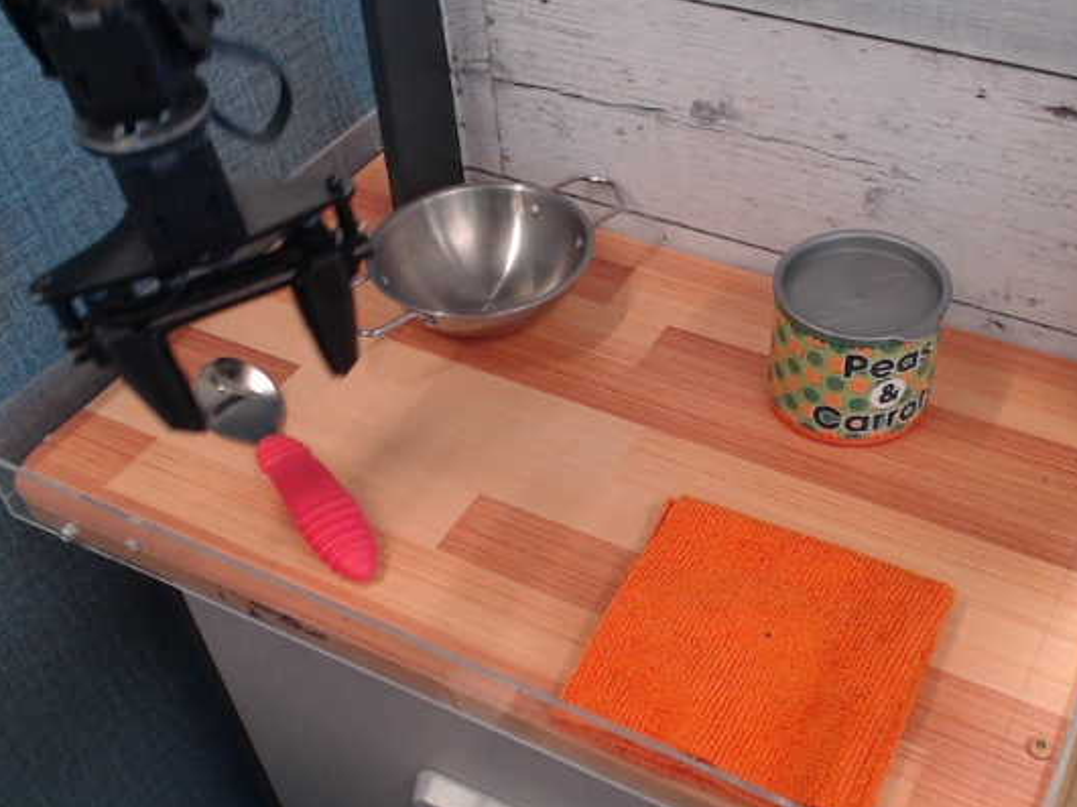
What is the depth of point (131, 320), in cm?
39.3
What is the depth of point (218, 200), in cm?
37.5
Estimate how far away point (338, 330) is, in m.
0.423
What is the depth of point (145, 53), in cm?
33.6
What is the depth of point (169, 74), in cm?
34.5
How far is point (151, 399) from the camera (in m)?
0.405
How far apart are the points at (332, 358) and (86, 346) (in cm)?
7.8
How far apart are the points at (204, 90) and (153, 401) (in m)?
0.105
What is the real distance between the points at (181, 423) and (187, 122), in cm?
11.1
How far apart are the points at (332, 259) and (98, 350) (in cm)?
7.9
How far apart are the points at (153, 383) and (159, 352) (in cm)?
1.2
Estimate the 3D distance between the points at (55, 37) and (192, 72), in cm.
4.2
